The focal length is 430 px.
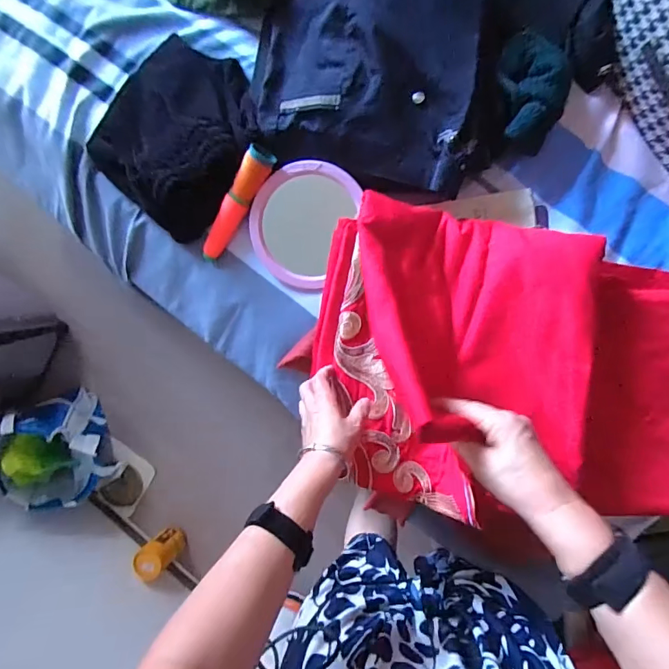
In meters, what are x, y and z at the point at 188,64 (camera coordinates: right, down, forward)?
(-0.224, -0.414, 0.666)

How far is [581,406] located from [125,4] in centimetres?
89.9

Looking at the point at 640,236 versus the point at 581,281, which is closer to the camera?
the point at 581,281

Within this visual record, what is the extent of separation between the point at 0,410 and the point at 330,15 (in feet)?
4.075

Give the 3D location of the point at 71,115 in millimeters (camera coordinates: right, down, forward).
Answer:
(-433, -362, 717)

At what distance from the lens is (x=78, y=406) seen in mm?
1268

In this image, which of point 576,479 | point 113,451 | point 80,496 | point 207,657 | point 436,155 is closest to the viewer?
point 207,657

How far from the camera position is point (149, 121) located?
64.8cm

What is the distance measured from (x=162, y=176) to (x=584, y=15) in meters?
0.584

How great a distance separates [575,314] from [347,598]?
1.553 ft

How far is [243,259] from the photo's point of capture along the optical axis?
26.51 inches

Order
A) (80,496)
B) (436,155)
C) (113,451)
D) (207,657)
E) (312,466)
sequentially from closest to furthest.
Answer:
(207,657)
(312,466)
(436,155)
(80,496)
(113,451)

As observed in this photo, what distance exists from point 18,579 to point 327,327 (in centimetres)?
109.5

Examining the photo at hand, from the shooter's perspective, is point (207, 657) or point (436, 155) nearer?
point (207, 657)

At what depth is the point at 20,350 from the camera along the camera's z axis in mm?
1223

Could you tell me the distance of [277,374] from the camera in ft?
2.348

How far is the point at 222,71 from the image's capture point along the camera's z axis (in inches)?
25.94

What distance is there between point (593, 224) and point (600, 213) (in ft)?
0.055

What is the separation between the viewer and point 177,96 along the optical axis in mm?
648

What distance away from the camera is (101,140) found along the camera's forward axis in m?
0.670

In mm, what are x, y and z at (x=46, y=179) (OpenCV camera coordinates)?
(-512, -276, 772)

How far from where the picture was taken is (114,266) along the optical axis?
77.7 centimetres

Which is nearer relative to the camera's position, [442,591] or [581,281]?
[581,281]
